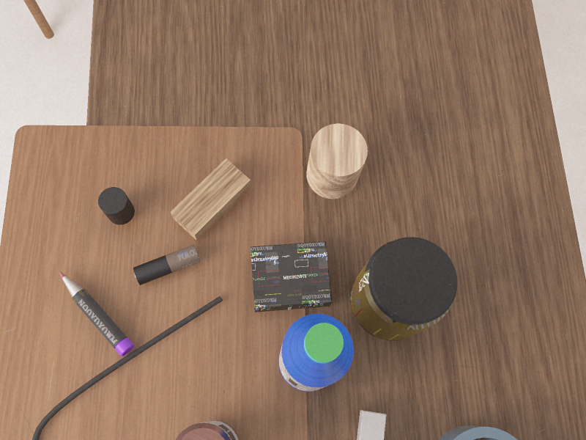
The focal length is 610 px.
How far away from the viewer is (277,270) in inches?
25.94

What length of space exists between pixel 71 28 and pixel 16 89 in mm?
251

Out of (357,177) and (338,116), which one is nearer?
(357,177)

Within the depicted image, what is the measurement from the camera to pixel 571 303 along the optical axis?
0.69 metres

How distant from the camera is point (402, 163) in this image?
2.416ft

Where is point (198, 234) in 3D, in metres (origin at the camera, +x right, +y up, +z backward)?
(-0.105, -0.016, -0.682)

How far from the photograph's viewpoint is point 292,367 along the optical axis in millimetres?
518

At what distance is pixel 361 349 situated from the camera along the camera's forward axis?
669mm

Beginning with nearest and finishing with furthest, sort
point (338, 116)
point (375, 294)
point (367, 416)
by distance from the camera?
point (375, 294)
point (367, 416)
point (338, 116)

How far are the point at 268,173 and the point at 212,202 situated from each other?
0.266 feet

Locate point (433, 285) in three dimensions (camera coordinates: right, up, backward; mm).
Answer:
(131, -61, -570)

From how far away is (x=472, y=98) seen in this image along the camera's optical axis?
0.77 meters

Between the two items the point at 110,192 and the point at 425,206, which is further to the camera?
the point at 425,206

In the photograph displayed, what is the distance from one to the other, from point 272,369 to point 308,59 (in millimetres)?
385

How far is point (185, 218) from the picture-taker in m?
0.68

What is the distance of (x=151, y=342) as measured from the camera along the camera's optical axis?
2.144 feet

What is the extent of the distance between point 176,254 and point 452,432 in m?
0.34
